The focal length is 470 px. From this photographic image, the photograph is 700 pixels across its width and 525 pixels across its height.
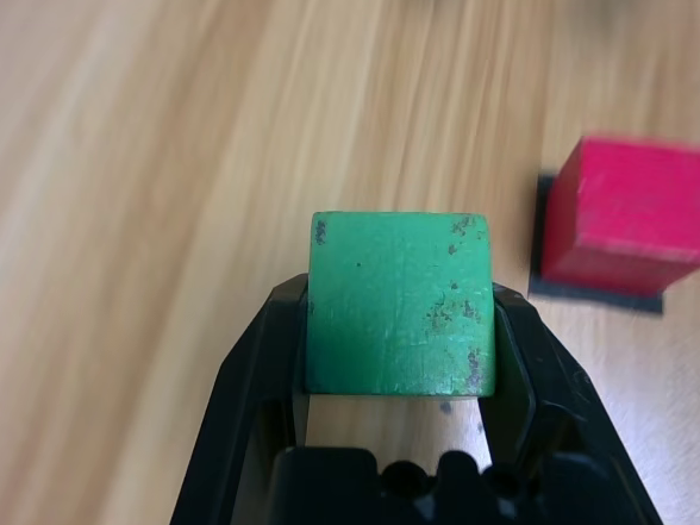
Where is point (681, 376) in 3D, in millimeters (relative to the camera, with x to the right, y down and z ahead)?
(109, 38, 150)

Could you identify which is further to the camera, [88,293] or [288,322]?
[88,293]

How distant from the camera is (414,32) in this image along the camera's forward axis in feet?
0.700

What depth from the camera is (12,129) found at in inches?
8.90

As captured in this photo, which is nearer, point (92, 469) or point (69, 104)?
point (92, 469)

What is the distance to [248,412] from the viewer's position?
7.5cm

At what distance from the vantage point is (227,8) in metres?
0.233

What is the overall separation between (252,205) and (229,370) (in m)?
0.120

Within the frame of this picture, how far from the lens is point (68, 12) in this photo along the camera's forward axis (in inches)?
9.73

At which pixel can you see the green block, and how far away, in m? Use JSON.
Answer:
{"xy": [400, 302], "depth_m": 0.099}

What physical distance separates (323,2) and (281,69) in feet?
0.137

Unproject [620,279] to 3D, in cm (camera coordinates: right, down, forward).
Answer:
(9.1, 0.6, 15.5)

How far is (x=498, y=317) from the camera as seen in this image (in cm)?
9.8

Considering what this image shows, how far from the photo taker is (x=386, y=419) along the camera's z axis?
16.0cm

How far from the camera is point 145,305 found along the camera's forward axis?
0.186m

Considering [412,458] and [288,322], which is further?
[412,458]

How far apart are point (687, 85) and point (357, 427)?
18.6cm

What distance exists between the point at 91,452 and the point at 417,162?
16.3 cm
